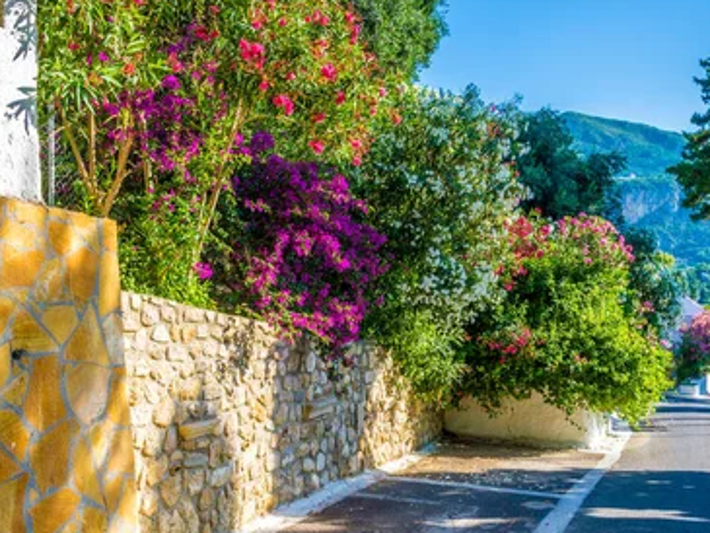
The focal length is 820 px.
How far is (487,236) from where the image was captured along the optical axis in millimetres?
12324

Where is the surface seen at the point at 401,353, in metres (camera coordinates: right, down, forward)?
(0.69, 1.28, 12.05)

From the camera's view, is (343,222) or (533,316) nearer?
(343,222)

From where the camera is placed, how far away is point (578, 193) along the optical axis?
22818 millimetres

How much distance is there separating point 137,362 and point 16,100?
1960mm

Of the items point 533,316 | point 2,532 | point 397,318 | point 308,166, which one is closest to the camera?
point 2,532

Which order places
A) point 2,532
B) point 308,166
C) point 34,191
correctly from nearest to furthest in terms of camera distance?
point 2,532, point 34,191, point 308,166

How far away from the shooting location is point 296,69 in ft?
26.3

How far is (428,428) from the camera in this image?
14.5 metres

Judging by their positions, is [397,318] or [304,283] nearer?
[304,283]

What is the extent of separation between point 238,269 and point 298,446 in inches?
79.4

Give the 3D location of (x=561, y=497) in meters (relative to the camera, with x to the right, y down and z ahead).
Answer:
(2.45, 2.74, 9.58)

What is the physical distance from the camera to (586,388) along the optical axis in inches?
559

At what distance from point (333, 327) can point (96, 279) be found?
16.2 ft

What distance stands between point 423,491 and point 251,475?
2.78 metres

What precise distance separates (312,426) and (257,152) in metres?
3.17

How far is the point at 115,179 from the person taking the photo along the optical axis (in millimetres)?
7381

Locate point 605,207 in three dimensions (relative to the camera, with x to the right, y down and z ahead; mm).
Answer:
(7226, -1706, 23425)

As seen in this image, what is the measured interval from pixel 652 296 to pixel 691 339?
25.6 meters

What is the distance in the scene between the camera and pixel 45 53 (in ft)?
18.3

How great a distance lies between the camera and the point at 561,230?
1684 centimetres

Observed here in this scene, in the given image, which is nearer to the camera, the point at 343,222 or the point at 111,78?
the point at 111,78

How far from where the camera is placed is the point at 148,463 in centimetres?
577
